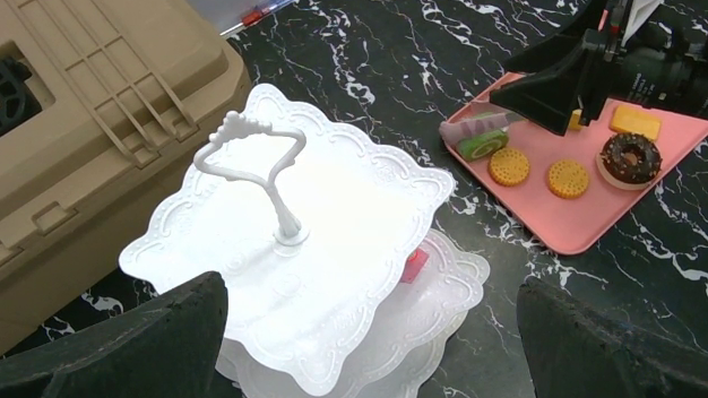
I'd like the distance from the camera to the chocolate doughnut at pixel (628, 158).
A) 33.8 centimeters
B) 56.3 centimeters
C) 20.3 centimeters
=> B
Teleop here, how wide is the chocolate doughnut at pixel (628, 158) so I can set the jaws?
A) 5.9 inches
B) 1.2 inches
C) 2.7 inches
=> C
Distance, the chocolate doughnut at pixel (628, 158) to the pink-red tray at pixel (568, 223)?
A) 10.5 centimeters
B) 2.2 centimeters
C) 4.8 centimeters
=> A
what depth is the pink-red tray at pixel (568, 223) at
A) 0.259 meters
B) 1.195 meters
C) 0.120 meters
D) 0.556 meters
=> D
